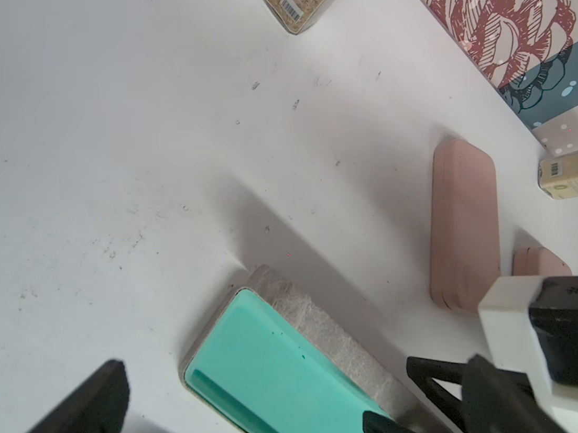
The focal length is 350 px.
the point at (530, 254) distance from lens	40.5 centimeters
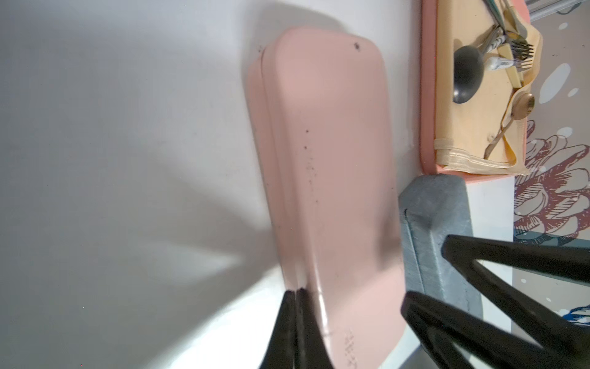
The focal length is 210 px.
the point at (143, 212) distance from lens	7.5 centimeters
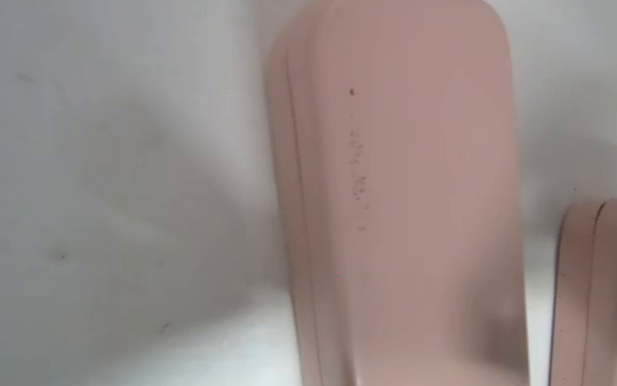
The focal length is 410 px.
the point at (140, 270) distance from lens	10.1 centimeters
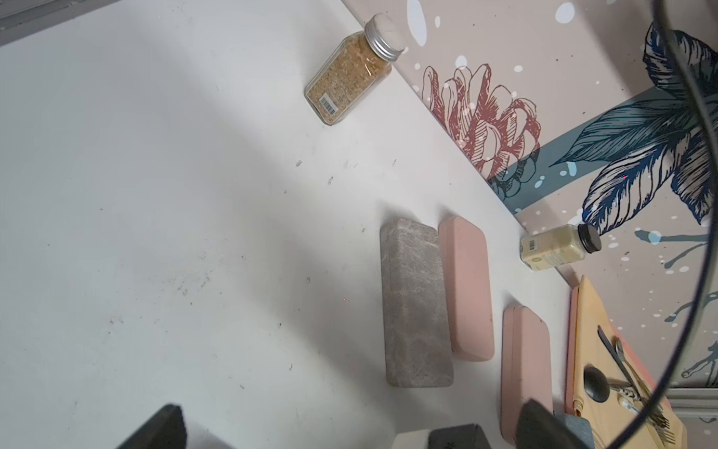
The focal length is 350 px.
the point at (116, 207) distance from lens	24.4 centimeters
